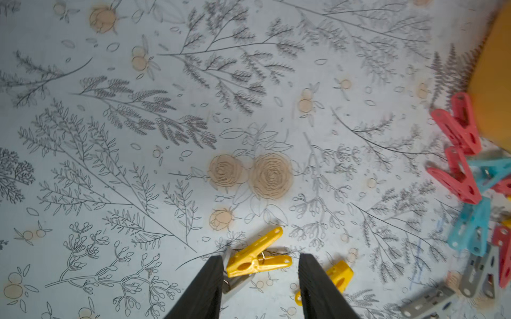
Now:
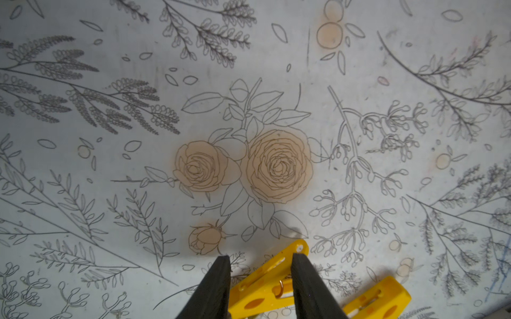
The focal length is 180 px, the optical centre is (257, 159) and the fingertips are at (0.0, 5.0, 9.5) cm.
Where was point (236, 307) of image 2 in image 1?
[231, 267]
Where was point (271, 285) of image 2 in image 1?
[255, 254]
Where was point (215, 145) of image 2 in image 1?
[236, 158]
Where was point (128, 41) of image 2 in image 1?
[196, 96]
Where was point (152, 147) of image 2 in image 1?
[197, 155]
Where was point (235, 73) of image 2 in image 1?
[252, 119]
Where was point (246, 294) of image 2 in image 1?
[239, 259]
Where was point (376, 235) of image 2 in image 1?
[332, 229]
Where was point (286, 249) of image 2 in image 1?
[270, 232]
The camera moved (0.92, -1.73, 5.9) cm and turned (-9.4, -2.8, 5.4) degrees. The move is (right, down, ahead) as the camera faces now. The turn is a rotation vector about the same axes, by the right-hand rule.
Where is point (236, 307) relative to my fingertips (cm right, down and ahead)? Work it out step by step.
Same point in image 1: (231, 267)
Lens distortion: small
Corrected for the turn = (231, 267) rotated by (9.4, 2.8, -5.4) degrees = (250, 231)
Parallax in y = 231 − 307 = -76 px
Pixels from centre = 231 − 159 = 72 px
Depth = (focal length × move down − pixels from centre × move ahead) ÷ parallax = (180 × (-1.73) − 72 × 5.9) ÷ (-76) = (-311.4 − 424.8) ÷ (-76) = -736.2 ÷ (-76) = 9.7 cm
Right of the camera ≈ -1.1 cm
Down from the camera ≈ 7.5 cm
From the fingertips = (right, down, depth) − fingertips = (-1.1, 7.5, 9.7) − (0.0, 5.0, 9.5) = (-1.1, 2.5, 0.2) cm
If I closed now, would that point be between the fingertips? no
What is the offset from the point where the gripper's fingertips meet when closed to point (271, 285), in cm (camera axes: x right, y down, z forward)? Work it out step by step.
Same point in image 1: (255, 254)
Lens distortion: small
Corrected for the turn = (255, 254) rotated by (9.4, 2.8, -5.4) degrees = (271, 219)
Parallax in y = 219 − 285 = -66 px
Pixels from centre = 219 − 159 = 60 px
Depth = (focal length × move down − pixels from centre × move ahead) ÷ parallax = (180 × (-1.73) − 60 × 5.9) ÷ (-66) = (-311.4 − 354) ÷ (-66) = -665.4 ÷ (-66) = 10.1 cm
Right of the camera ≈ 0.8 cm
Down from the camera ≈ 6.7 cm
From the fingertips = (right, down, depth) − fingertips = (0.8, 6.7, 10.1) − (0.0, 5.0, 9.5) = (0.8, 1.7, 0.6) cm
If I closed now, would that point be between the fingertips? maybe
